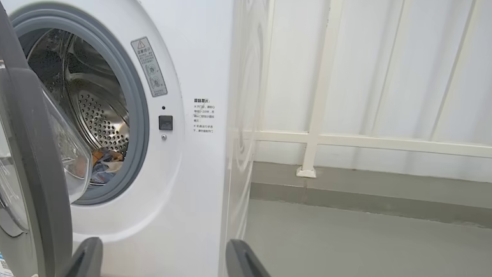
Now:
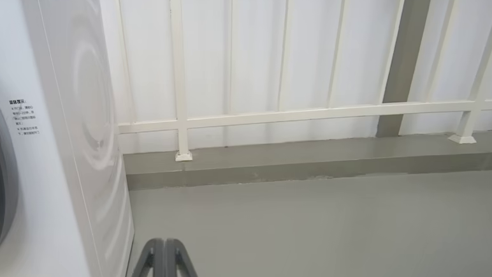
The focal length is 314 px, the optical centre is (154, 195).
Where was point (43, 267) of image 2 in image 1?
[175, 256]
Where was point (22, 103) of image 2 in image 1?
[206, 103]
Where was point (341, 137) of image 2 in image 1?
out of view
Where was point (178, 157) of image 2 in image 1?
[299, 172]
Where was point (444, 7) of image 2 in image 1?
out of view
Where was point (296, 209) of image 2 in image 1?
[433, 255]
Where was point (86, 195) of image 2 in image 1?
[230, 197]
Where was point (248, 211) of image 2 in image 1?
[374, 245]
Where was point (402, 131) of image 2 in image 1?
out of view
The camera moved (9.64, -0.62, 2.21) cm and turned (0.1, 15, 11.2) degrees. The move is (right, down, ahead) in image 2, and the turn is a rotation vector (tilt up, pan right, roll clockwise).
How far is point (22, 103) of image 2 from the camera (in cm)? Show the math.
Same point in image 1: (206, 103)
Lens distortion: small
With the camera's turn undone = (206, 103) rotated by (-0.1, -15, -11.2) degrees = (105, 103)
Parallax in x = 105 − 22 = 83 px
Pixels from centre = 105 − 154 = -49 px
Depth = (focal length × move right − pixels from centre × move ahead) / parallax = (314 × 9.64 − (-49) × 2.21) / 83 = (3026.96 − (-108.29)) / 83 = 3135.25 / 83 = 37.8 cm
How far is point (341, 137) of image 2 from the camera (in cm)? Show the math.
Same point in image 1: out of view, so can't triangulate
Depth by eye ≈ 129.0 cm
